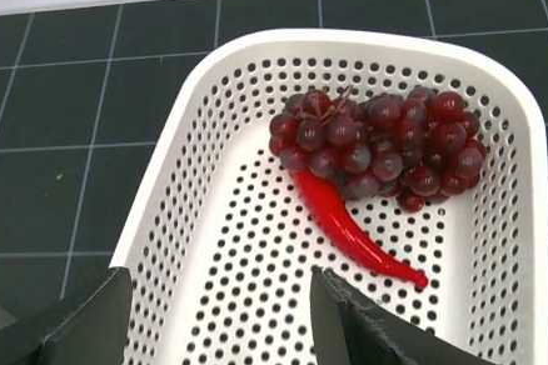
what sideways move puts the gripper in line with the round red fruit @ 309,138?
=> 0.055 metres to the right, roughly.
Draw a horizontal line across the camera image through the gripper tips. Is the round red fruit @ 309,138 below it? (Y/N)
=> N.
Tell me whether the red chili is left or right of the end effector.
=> For the red chili, it's right.
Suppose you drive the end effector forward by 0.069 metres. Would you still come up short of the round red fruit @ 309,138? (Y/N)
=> Y
